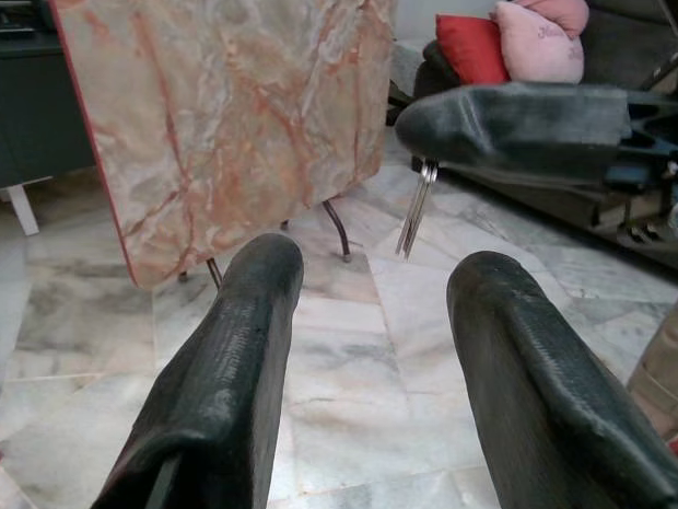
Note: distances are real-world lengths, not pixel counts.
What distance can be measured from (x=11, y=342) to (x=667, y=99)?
50.30 inches

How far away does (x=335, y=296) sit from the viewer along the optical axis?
4.183 ft

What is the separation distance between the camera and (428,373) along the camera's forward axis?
1095 millimetres

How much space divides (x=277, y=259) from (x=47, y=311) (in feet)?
4.139

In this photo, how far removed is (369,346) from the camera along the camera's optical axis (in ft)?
3.749

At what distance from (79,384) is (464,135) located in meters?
1.080

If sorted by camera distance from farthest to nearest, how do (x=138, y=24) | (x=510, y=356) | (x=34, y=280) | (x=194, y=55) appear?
(x=34, y=280)
(x=194, y=55)
(x=138, y=24)
(x=510, y=356)

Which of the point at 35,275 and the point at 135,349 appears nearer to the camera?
the point at 135,349

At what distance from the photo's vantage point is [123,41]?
27.00 inches

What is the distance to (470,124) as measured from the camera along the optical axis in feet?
0.435

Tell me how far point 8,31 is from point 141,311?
30.75 inches

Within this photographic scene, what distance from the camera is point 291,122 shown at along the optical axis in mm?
1035

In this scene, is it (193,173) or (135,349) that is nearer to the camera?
(193,173)

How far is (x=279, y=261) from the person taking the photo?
97 millimetres

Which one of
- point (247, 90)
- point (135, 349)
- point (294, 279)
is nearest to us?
point (294, 279)

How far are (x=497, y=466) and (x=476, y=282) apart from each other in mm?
34

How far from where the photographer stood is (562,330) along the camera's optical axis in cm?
7.0

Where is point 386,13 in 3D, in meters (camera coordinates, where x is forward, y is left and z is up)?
(1.145, -0.123, 0.625)

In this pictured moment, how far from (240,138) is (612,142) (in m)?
0.887

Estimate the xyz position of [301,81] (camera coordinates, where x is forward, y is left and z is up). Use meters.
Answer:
(1.006, 0.086, 0.393)

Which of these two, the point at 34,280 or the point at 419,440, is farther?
the point at 34,280

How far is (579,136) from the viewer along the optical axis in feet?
0.416

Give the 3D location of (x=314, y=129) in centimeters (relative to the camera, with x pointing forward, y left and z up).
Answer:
(110.5, 6.2, 31.0)
